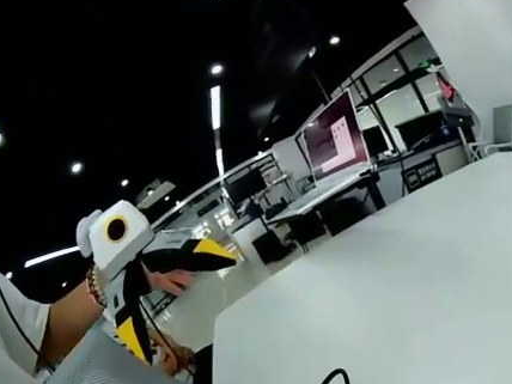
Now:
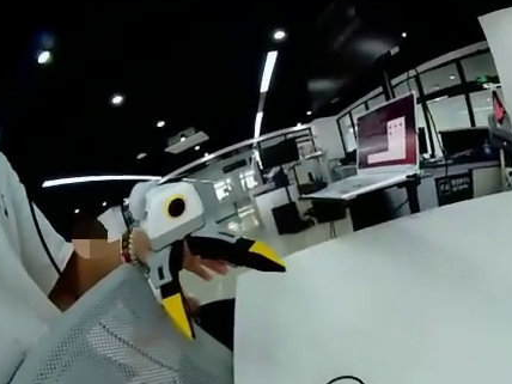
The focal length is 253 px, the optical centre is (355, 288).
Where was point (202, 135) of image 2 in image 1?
[169, 185]
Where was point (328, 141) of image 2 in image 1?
[292, 163]
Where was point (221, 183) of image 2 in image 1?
[199, 228]
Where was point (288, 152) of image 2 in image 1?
[255, 182]
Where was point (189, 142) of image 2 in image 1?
[157, 195]
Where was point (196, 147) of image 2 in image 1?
[166, 198]
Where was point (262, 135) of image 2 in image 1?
[227, 172]
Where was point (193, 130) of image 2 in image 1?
[158, 182]
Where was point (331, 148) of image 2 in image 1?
[297, 169]
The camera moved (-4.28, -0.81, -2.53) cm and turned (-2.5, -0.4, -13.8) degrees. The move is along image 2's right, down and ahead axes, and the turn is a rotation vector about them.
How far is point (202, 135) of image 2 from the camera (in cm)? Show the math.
Same point in image 1: (169, 185)
Lens distortion: too large to triangulate
Estimated depth ~ 315.6 cm
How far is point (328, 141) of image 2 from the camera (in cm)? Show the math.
Same point in image 1: (292, 163)
Lens distortion: too large to triangulate
Estimated depth ~ 432.2 cm
